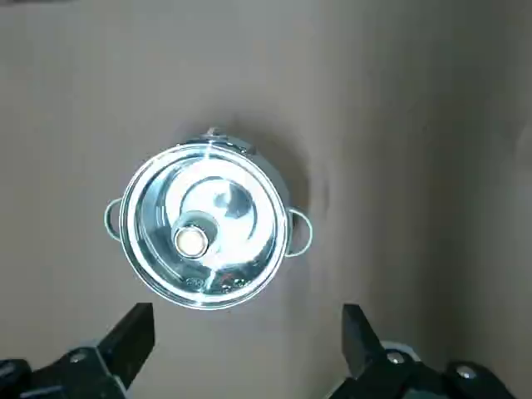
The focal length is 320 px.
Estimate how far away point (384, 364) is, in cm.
9.3
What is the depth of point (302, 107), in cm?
55.4
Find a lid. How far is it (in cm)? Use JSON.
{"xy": [204, 228], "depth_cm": 41.6}
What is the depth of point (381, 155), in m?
0.554
